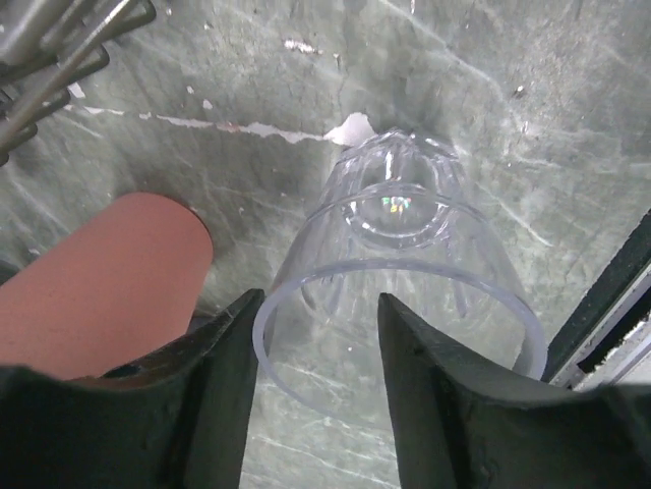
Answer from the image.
Query: Depth to the spot at (277, 136), please. (Unit: mm)
Result: ~173 millimeters
Query: How far does the tall pink tumbler seen at (102, 280) sit from the spot at (542, 45)? (Unit: mm)
Result: ~181 millimeters
Query: Assess if the spot at (459, 170) is at a larger distance from the camera than the spot at (582, 443).
Result: Yep
